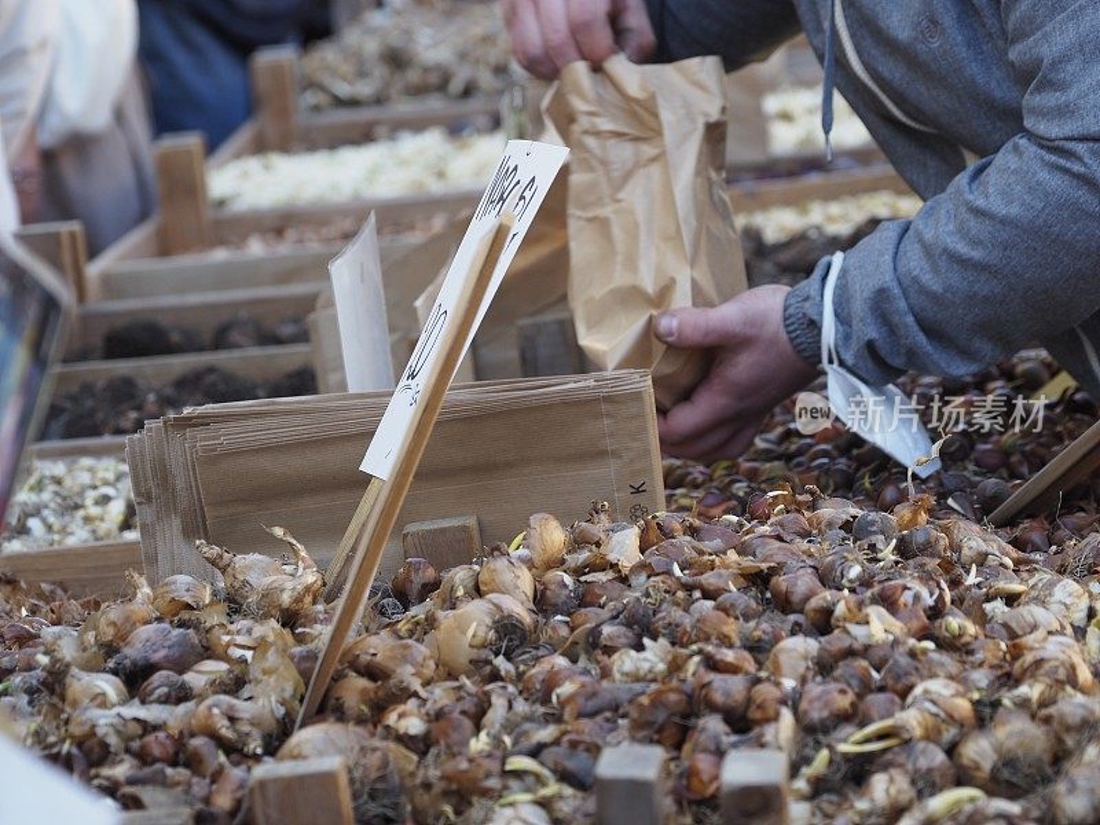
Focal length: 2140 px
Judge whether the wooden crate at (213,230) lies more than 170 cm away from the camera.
yes

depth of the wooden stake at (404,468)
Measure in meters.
roughly 1.099 m

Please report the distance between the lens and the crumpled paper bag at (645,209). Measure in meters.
roughly 1.550 m

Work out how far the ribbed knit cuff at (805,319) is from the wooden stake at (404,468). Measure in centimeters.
roughly 44.6 cm

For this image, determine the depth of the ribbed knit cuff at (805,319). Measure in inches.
roughly 57.4 in

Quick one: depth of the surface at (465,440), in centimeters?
roughly 130.8 cm

